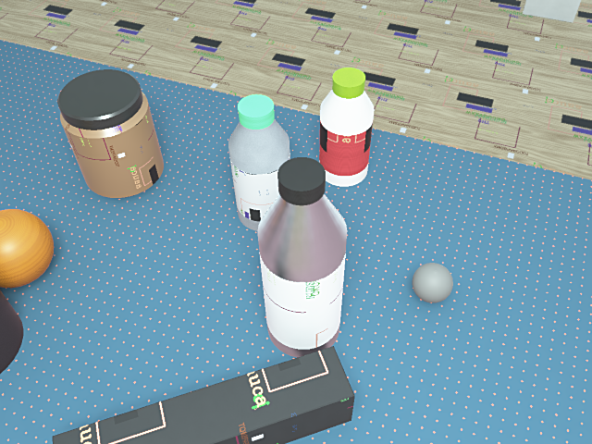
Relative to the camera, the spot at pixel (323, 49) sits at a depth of 234.0 centimeters.
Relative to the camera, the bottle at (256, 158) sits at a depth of 50.0 centimeters.
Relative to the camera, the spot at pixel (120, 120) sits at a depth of 53.4 centimeters.
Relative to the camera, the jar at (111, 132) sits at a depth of 53.6 centimeters.
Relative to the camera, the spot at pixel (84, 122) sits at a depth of 52.5 centimeters.
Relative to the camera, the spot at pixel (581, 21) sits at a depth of 243.8 centimeters.
